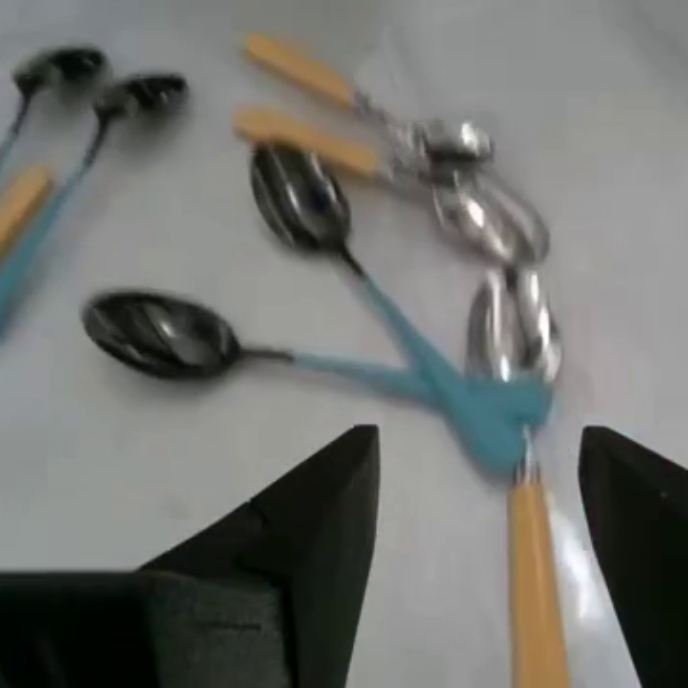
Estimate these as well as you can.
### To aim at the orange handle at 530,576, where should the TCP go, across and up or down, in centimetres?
2.9 centimeters to the right and 10.4 centimeters down

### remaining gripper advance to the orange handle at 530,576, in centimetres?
8.9 centimeters

